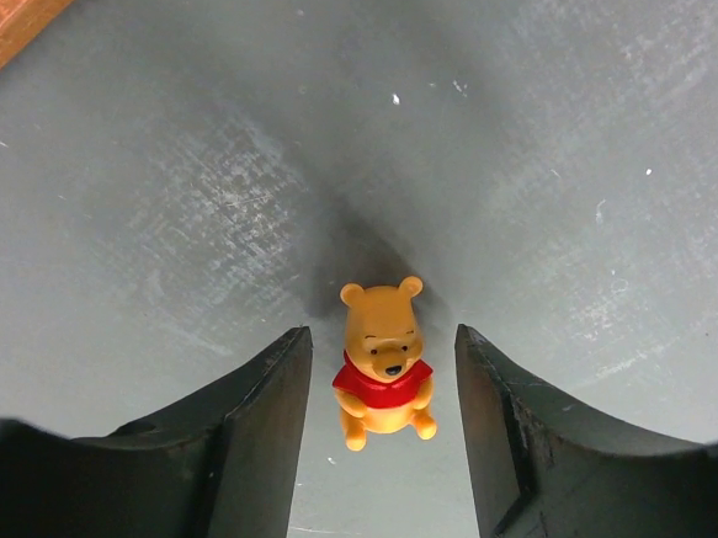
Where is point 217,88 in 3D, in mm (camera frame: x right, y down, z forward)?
(-36, -46, 125)

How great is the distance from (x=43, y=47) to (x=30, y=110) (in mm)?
18

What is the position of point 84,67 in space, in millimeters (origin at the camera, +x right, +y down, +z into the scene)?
(-70, -51, 125)

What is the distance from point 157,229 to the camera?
0.482ft

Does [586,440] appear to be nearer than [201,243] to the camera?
Yes

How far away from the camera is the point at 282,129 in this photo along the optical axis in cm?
13.0

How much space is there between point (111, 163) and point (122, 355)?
0.071 meters

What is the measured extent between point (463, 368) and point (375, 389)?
2.8 centimetres

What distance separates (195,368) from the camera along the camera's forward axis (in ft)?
0.572

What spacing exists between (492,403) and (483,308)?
6.1 cm

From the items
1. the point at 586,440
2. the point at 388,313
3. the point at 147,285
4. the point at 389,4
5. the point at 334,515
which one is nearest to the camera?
the point at 586,440

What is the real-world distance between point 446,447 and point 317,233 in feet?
0.343

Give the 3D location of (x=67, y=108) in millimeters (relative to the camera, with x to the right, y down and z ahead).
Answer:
(-77, -42, 130)

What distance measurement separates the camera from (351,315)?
14.2cm

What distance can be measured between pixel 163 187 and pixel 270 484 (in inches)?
3.45

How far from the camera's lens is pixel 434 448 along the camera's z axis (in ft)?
0.624

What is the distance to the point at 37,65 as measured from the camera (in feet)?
0.410

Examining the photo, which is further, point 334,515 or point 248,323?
point 334,515

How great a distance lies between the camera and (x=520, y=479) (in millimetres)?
78

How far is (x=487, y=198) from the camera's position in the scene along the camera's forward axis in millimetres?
137

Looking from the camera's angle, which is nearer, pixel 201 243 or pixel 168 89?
pixel 168 89

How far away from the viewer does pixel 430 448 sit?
7.49 inches

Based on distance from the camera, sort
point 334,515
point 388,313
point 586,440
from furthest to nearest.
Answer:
point 334,515 > point 388,313 > point 586,440
